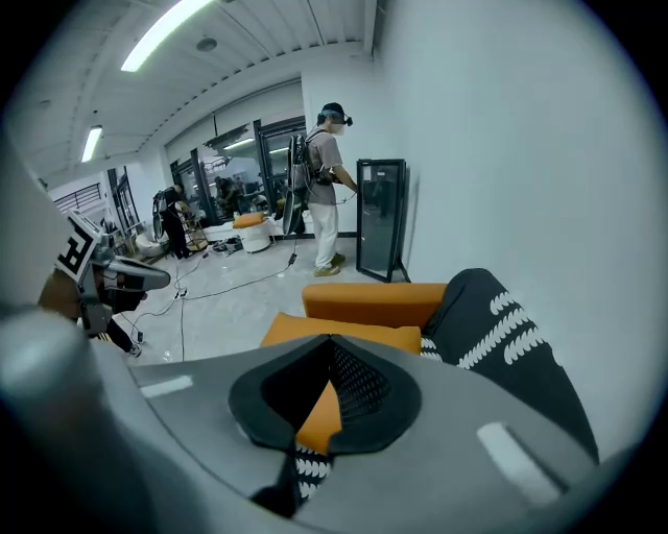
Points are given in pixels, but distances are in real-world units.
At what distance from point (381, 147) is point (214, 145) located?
2.93 metres

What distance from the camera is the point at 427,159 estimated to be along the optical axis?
2.545 ft

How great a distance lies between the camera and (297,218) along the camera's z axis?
132.8 centimetres

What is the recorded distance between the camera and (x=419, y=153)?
0.87 metres

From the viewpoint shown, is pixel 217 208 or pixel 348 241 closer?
pixel 348 241

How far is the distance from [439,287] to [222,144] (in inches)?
142.66

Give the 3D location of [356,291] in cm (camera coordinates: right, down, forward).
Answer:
(8.2, 10.2, 55.7)

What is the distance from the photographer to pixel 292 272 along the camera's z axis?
1.72 meters

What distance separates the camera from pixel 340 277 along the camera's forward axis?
1546mm

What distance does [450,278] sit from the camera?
647mm

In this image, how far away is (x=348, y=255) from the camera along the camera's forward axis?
1954mm

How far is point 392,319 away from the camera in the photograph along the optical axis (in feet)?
1.82

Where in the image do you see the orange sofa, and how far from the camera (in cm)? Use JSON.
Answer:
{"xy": [365, 302], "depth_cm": 53.4}

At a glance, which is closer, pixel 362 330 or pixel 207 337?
pixel 362 330

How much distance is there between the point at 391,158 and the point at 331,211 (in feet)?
3.22

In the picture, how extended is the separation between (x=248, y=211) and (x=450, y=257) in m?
3.16

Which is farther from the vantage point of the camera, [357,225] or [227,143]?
[227,143]

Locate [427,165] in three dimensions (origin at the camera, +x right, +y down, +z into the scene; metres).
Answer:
(0.577, -0.603, 0.793)
